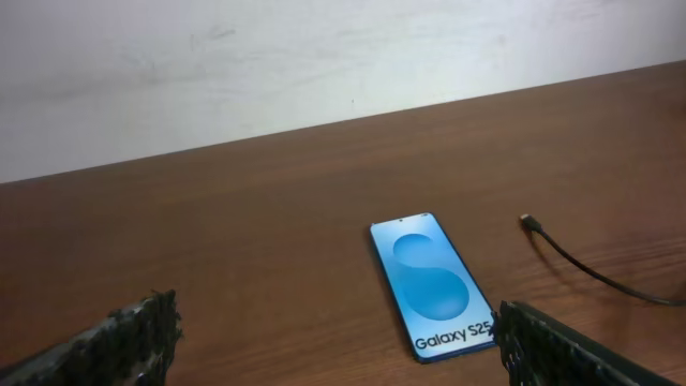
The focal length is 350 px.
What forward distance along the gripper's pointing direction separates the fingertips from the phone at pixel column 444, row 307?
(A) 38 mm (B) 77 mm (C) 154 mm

(C) 154 mm

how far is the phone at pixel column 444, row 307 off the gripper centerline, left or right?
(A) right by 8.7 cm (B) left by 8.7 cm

(A) right by 8.7 cm

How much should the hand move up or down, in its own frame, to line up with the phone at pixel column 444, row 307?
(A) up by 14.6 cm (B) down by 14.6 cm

(B) down by 14.6 cm

